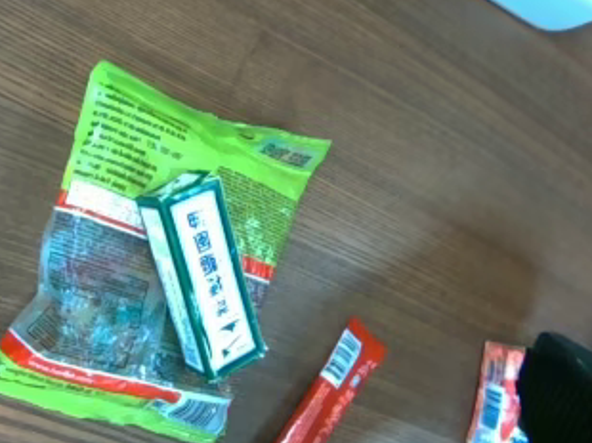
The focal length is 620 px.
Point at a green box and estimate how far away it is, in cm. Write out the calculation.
Location: (184, 210)
Edges: (175, 180), (231, 370)
Size in pixels = √((231 − 175)² + (370 − 180)²) = 198 px
Actual size ≈ 9.6 cm
Depth = focal length × actual size / size in pixels = 620 × 9.6 / 198 = 30.1 cm
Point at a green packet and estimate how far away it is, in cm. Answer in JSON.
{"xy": [86, 358], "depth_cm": 28.2}
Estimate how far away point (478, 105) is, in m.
0.431
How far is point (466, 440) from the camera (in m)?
0.425
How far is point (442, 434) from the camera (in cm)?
41.6
